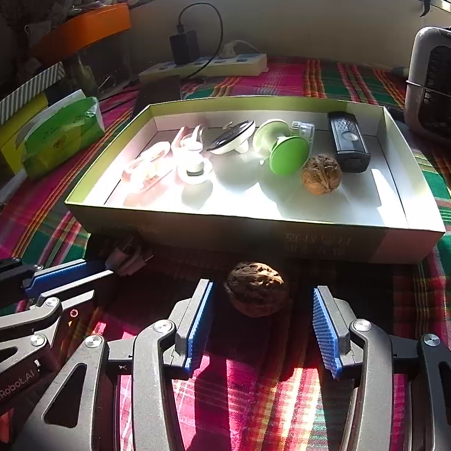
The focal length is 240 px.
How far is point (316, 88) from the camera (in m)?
0.307
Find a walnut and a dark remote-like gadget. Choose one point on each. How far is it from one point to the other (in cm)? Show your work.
Walnut: pixel (321, 174), depth ~ 15.1 cm
Dark remote-like gadget: pixel (351, 153), depth ~ 16.3 cm
Difference in the image plane ~ 3.4 cm
Depth difference = 16.3 - 15.1 = 1.2 cm
Total distance = sqrt(difference in the image plane**2 + depth difference**2) = sqrt(3.4**2 + 1.2**2) = 3.6 cm
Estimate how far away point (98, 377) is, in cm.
4.8
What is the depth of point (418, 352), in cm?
6.1
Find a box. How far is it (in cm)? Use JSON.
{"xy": [382, 215], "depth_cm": 15.2}
